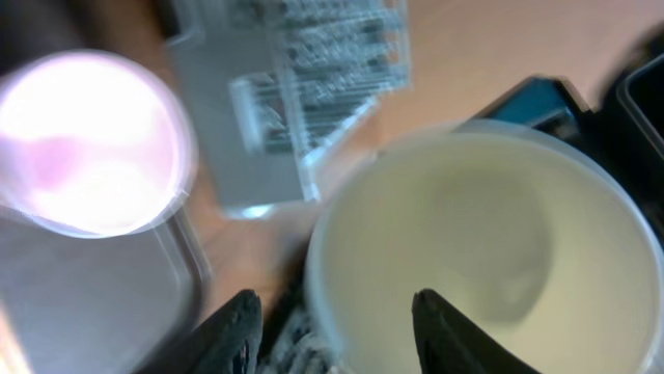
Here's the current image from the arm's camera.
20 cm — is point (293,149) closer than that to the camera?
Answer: no
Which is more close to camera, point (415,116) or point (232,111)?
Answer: Looks like point (232,111).
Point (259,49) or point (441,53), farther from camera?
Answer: Point (441,53) is more distant.
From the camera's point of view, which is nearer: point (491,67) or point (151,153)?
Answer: I'd say point (151,153).
